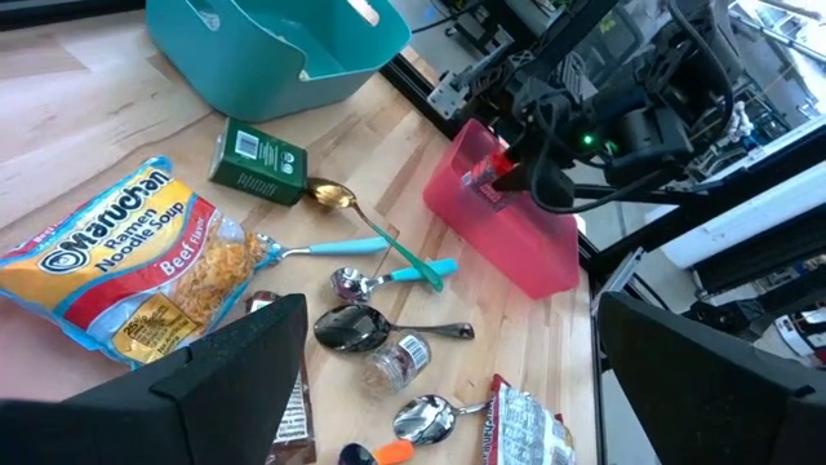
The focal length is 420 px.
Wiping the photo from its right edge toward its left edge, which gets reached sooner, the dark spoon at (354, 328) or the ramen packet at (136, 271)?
The dark spoon

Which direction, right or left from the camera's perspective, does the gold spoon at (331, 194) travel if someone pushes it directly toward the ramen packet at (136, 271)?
Left

